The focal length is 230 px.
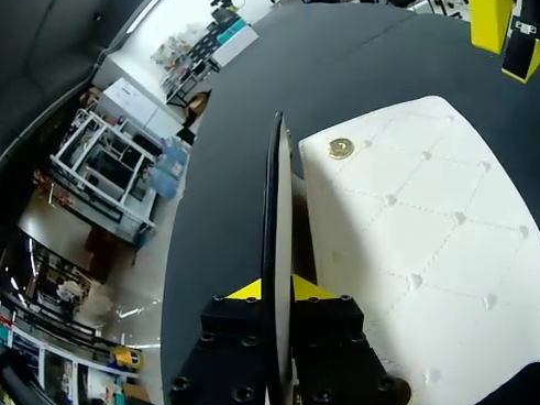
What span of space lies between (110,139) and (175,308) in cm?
439.1

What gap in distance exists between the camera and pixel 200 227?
39.6 centimetres

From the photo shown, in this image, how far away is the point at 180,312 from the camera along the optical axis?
31.6cm

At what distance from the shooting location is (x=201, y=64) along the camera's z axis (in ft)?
13.46

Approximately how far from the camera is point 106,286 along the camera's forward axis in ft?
11.92

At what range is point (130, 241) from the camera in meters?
3.07

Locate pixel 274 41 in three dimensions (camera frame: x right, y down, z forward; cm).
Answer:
(1.1, -68.6, 82.3)

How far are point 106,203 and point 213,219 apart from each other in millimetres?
3213

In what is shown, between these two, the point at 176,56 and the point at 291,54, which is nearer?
the point at 291,54

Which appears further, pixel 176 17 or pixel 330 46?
pixel 176 17

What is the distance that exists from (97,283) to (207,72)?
4.94 m

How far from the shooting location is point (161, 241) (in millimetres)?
2780

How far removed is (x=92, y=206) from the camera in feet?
8.37

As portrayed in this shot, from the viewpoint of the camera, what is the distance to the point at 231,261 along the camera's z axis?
0.969 feet

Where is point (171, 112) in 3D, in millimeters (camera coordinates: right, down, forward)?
(-2312, -2046, 4766)

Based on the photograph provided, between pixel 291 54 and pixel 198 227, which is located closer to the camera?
pixel 198 227

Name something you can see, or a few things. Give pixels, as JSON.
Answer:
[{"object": "brass stud", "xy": [339, 148]}]

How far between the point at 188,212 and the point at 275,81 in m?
0.37
